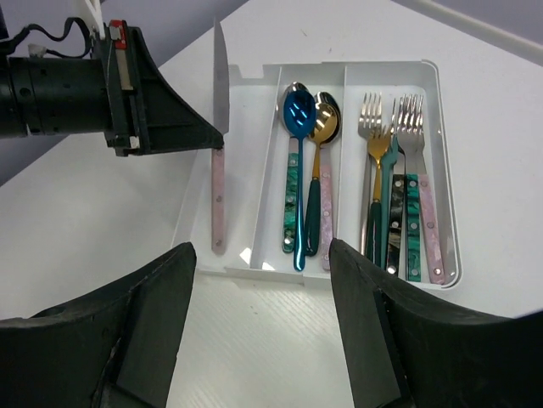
Prompt: Does moving the pink-handled knife near (x=217, y=199) a short way to the right in the image take it farther from the blue spoon near (x=299, y=105)? Format: JSON
Response: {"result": "no"}

Prompt: Would telling the robot to swing its gripper leftward in the camera frame send it away from it or toward it, with respect to the pink-handled knife near (x=217, y=199)? Format: JSON
Response: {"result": "toward it"}

